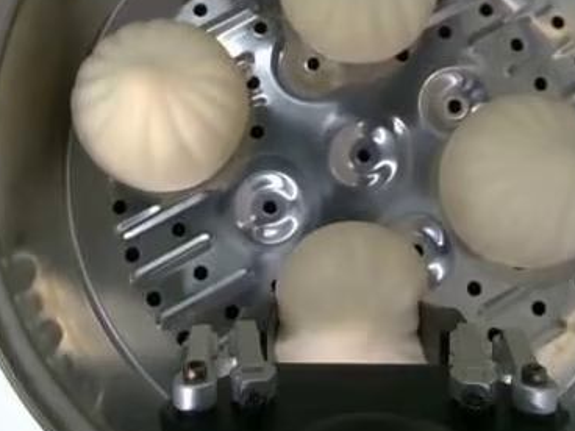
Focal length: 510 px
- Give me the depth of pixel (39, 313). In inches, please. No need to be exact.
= 8
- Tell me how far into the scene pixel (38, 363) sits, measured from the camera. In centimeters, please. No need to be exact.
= 18
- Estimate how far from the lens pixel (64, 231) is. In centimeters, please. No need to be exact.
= 24
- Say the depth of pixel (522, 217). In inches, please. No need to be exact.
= 8
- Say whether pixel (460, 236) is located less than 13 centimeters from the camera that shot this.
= No
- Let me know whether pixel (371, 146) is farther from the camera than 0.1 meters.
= Yes
